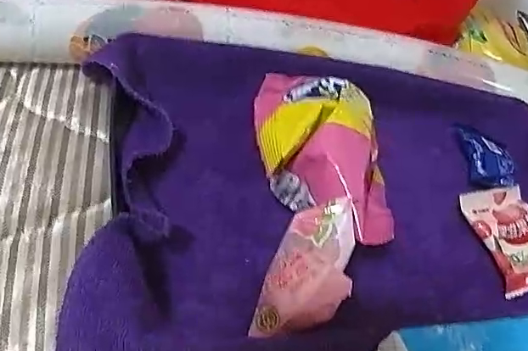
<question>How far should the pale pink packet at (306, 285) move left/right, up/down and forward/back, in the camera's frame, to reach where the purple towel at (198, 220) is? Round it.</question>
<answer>5 centimetres left / 3 centimetres up / 6 centimetres forward</answer>
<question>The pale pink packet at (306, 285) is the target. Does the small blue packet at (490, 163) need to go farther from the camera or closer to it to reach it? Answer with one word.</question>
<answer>Closer</answer>
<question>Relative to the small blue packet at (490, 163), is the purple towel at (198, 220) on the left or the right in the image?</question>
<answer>Left</answer>
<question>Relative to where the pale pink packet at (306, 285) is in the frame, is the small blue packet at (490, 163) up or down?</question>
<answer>Up</answer>
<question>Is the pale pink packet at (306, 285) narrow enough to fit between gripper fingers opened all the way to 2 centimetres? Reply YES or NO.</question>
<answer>NO</answer>
